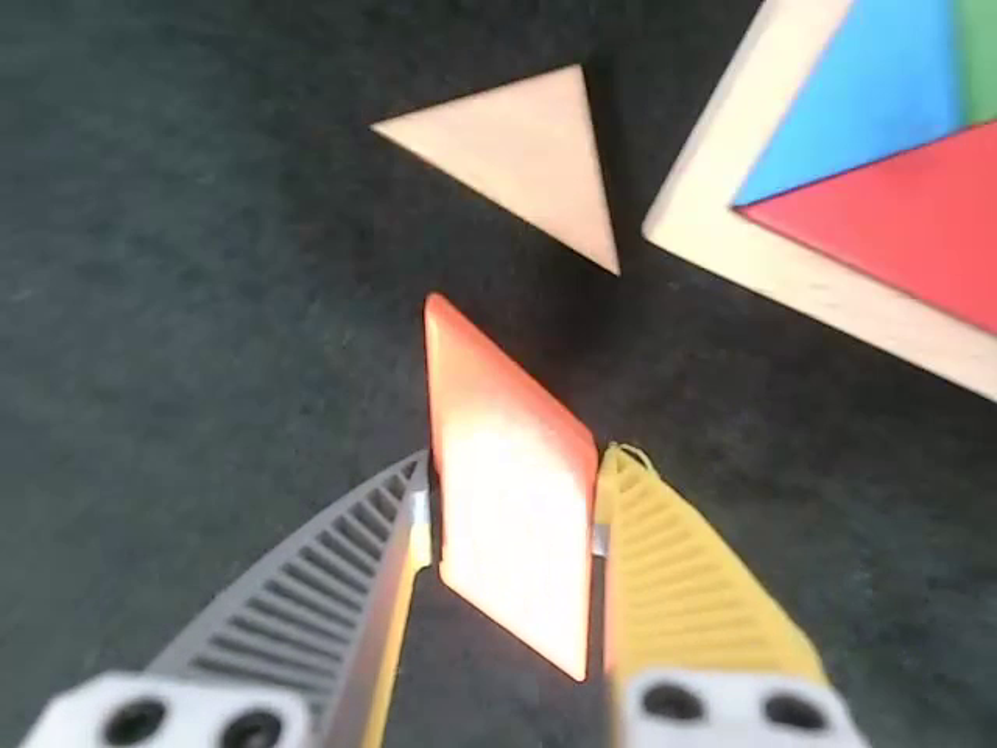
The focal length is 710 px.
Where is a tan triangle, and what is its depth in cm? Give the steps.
Location: (521, 147)
Edge pixels: (494, 201), (575, 66)
Size in the image = sqrt((575 - 494)^2 + (201 - 66)^2) = 157 px
Real size ≈ 2.5 cm
Depth = focal length * real size / size in the image = 710 * 2.5 / 157 = 11.3 cm
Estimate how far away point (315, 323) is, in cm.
13.7
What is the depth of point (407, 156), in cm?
12.2
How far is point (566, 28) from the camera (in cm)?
11.2
